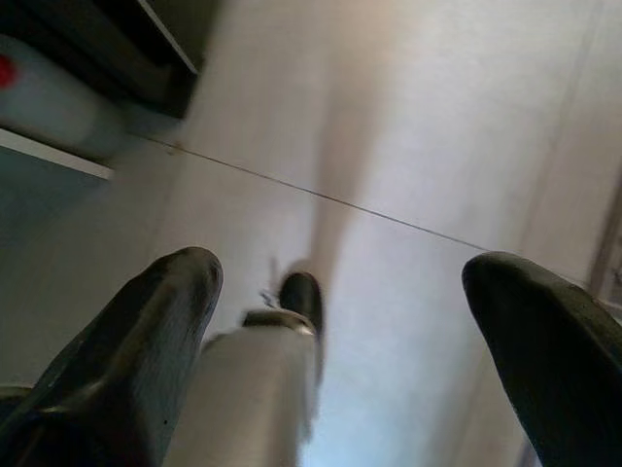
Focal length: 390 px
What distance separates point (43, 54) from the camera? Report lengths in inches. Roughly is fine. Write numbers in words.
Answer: nineteen inches
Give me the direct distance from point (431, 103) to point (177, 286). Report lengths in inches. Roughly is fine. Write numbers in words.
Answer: twenty-six inches
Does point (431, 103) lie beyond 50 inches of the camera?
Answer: no
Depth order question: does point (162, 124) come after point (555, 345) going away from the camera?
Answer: yes
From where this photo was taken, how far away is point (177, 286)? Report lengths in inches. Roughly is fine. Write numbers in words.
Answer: three inches
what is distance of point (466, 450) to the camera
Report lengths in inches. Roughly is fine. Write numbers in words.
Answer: twenty-five inches
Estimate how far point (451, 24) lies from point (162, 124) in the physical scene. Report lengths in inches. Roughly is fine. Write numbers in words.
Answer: twenty-one inches
